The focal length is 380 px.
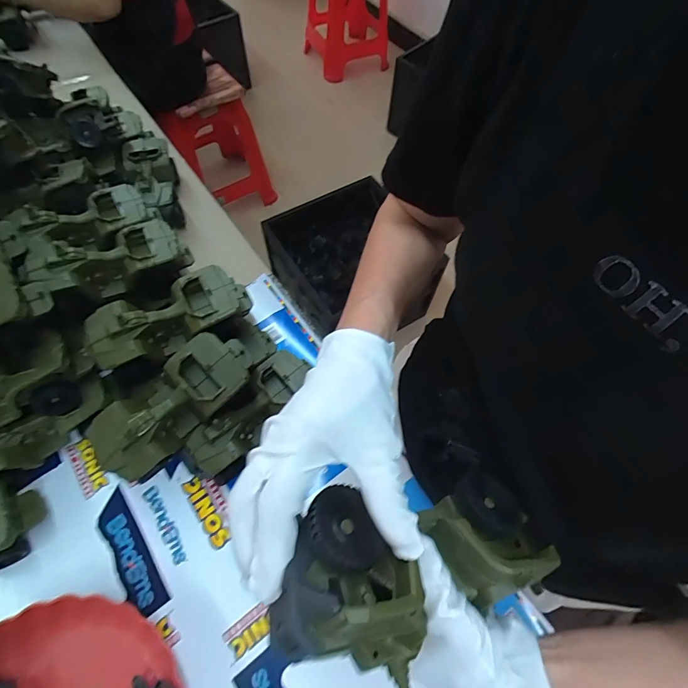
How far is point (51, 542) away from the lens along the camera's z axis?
17.68 inches

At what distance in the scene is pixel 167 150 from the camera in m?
0.680

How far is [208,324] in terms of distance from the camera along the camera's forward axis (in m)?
0.446

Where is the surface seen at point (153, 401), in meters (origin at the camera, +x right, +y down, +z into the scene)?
(-0.223, 0.067, 0.443)

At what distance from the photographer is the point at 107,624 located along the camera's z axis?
397 mm

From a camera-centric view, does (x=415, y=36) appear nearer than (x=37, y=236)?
No

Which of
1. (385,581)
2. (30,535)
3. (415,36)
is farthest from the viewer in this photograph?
(415,36)

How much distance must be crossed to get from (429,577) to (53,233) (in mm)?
565

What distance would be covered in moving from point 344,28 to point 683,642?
7.916ft

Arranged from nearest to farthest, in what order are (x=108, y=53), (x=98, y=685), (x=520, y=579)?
(x=520, y=579) < (x=98, y=685) < (x=108, y=53)

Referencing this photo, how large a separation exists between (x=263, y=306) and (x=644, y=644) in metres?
0.533

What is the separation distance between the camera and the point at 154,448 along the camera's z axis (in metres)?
0.397

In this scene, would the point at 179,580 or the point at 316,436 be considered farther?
the point at 179,580

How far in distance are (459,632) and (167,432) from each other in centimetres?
34.9

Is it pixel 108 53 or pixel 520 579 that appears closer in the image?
pixel 520 579

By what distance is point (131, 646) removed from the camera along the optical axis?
1.306ft

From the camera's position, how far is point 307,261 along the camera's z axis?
1.246 metres

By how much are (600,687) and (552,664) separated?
0.080 feet

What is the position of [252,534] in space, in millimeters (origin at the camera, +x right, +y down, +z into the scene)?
(-49, 101, 200)

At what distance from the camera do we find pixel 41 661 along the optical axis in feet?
1.293

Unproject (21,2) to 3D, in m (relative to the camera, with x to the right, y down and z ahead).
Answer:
(-0.723, -0.767, 0.850)

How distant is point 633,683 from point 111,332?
1.675ft

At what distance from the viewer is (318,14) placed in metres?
1.986
